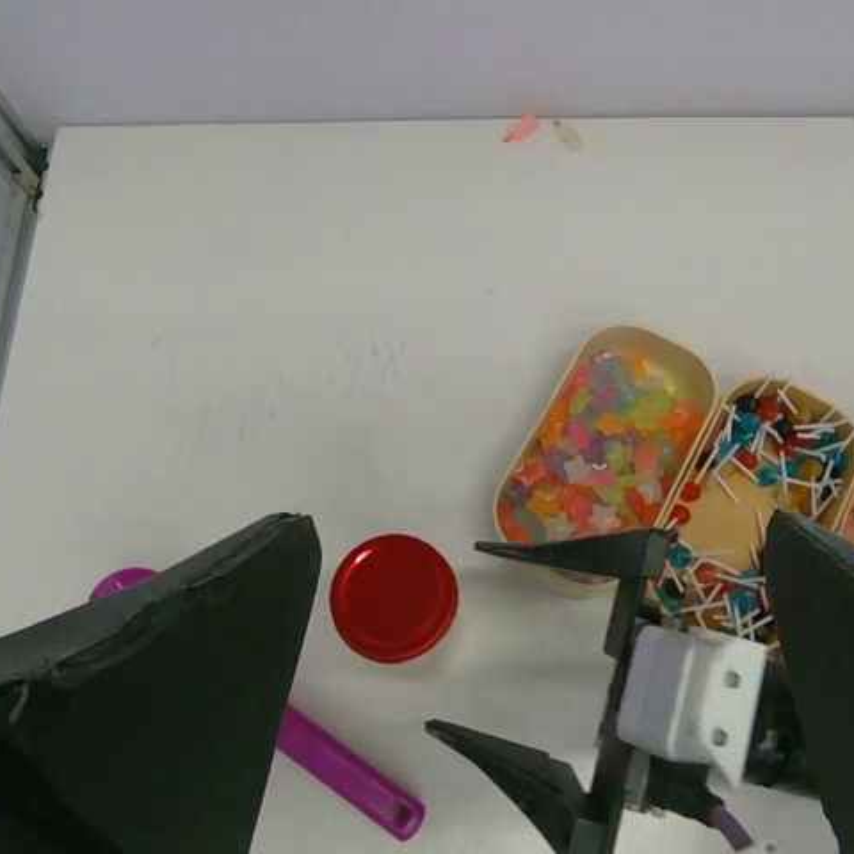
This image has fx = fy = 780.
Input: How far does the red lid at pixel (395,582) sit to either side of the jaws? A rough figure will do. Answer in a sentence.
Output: Centering the tool tip on the red lid at pixel (395,582) calls for a sideways translation of 0.07 metres left.
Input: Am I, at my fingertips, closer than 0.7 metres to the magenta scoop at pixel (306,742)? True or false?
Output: true
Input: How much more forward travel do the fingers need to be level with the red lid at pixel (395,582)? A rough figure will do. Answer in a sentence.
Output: Along where the gripper points, the separation between its tips and the red lid at pixel (395,582) is 0.11 metres.
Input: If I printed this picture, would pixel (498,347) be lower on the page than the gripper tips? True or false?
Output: False.
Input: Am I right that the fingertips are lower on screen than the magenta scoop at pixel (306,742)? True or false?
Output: False.
